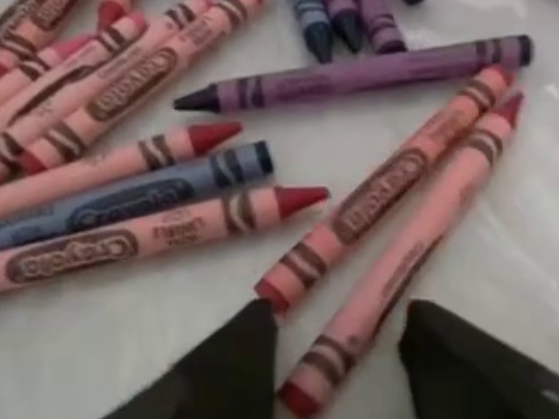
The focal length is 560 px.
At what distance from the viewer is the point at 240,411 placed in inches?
2.78

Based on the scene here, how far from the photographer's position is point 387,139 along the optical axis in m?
0.12

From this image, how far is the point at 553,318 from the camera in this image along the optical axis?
0.10 meters

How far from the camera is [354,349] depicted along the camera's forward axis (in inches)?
3.79

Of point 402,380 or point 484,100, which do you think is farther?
point 484,100

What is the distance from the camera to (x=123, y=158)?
119mm

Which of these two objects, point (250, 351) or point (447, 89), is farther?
point (447, 89)

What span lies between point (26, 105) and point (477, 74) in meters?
0.10

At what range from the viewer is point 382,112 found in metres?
0.12

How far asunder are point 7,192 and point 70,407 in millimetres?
47

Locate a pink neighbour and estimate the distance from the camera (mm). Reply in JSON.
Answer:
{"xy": [382, 190], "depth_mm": 109}

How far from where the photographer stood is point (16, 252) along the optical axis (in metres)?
0.11

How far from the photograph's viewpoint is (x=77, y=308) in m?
0.11

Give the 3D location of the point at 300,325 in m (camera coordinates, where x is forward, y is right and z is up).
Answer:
(0.104, 0.004, -0.022)

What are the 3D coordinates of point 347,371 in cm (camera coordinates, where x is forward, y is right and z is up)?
(9.6, 1.2, -2.9)

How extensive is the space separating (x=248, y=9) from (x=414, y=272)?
7.8 cm

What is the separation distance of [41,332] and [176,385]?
4.9 centimetres

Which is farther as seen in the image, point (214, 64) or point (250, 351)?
point (214, 64)
